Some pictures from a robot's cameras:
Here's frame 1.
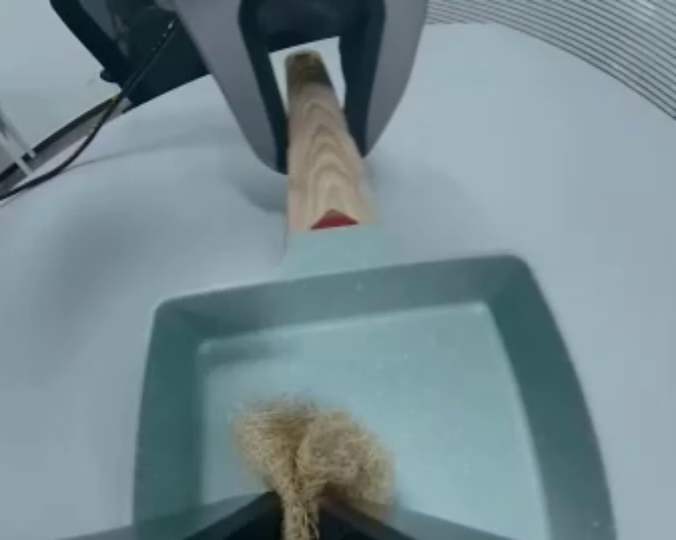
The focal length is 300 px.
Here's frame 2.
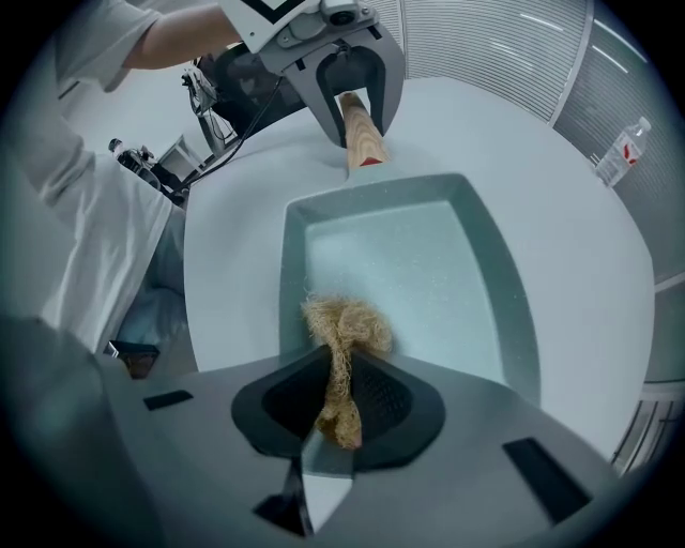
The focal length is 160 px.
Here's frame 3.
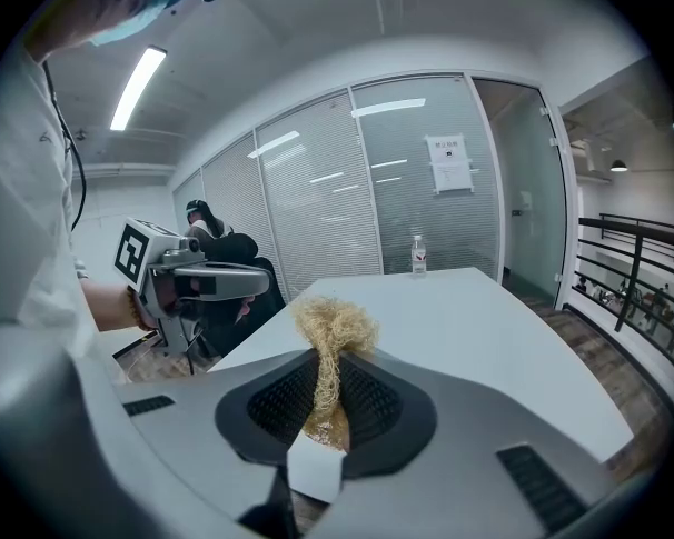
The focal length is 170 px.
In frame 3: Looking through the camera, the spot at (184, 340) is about 14.1cm away.
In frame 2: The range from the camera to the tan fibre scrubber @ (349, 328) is 10.3cm.
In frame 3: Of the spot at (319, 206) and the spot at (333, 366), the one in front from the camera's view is the spot at (333, 366).
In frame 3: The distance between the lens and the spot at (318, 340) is 9.8cm.
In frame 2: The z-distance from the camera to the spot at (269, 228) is 17.1cm.
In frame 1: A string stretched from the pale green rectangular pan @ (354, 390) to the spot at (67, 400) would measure 15.8cm.
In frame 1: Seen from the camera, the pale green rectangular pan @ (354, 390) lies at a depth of 12.0cm.
